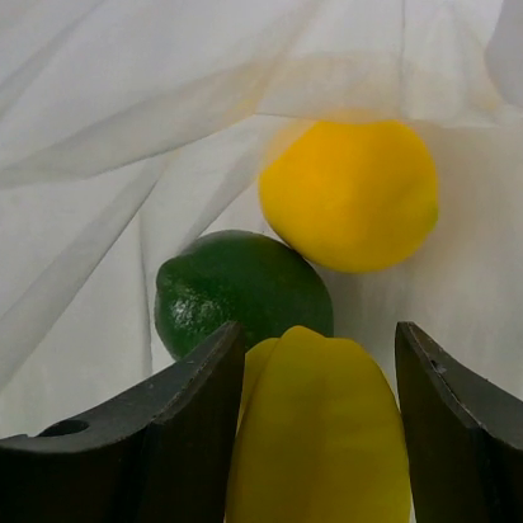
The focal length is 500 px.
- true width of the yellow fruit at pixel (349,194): 2.8 inches
